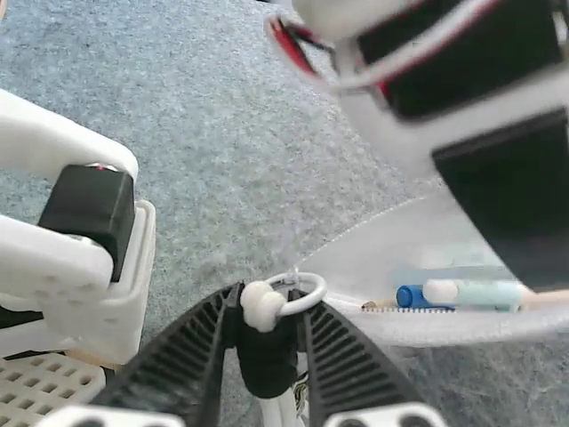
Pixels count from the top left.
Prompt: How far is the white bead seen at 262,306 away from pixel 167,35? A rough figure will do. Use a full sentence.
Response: The 3D distance between the white bead seen at 262,306 and pixel 167,35 comes to 18 inches.

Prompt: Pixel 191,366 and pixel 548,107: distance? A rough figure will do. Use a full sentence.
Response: Measured in 3D, the distance from pixel 191,366 to pixel 548,107 is 3 inches.

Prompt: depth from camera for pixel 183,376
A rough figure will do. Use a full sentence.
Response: From the lens, pixel 183,376 is about 3 inches away.

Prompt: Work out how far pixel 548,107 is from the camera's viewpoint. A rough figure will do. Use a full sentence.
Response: Pixel 548,107 appears at a camera distance of 3 inches.

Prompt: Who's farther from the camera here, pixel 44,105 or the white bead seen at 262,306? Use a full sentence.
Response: For pixel 44,105 versus the white bead seen at 262,306, the deeper object is pixel 44,105.

